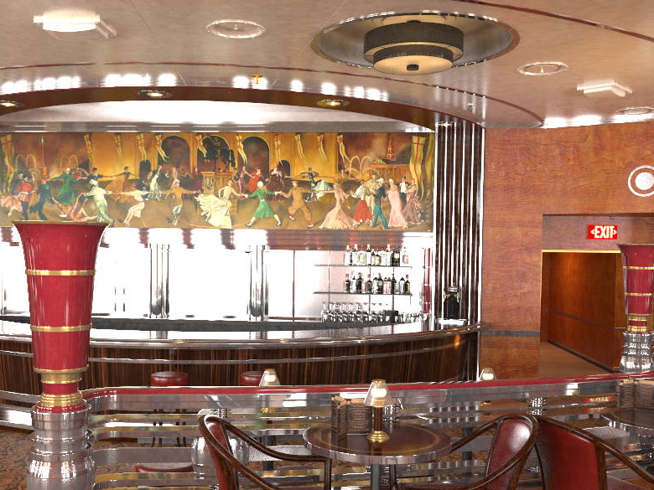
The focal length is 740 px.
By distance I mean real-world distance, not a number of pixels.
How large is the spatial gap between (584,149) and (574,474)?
23.2 feet

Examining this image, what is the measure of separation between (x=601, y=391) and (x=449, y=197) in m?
6.16

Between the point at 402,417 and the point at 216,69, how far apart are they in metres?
4.18

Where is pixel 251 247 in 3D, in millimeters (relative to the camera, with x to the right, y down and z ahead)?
(-1037, 36, 10253)

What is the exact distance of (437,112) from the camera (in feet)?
28.5

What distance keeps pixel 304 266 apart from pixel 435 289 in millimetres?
1840

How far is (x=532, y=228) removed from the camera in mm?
9774

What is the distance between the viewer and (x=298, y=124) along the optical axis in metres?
10.2

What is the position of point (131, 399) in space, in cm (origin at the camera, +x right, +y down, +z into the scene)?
(-90, 71, 335)

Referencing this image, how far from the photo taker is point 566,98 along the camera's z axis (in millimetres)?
8157

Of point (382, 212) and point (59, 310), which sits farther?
point (382, 212)

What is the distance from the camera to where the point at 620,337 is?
12157 millimetres

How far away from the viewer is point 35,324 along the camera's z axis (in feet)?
9.70

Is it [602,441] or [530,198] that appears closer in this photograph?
[602,441]

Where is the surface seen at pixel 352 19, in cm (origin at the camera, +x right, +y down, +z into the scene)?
(18, -163, 548)

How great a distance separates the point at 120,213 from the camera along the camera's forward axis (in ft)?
34.0

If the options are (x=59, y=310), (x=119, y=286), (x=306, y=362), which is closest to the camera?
(x=59, y=310)

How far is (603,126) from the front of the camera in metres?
9.42

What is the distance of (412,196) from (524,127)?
1673mm

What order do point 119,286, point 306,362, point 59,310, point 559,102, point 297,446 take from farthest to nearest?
point 119,286 > point 559,102 > point 306,362 > point 297,446 > point 59,310

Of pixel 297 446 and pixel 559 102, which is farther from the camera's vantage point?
pixel 559 102

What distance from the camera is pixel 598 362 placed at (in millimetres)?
12916

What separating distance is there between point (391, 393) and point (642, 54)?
4328 mm
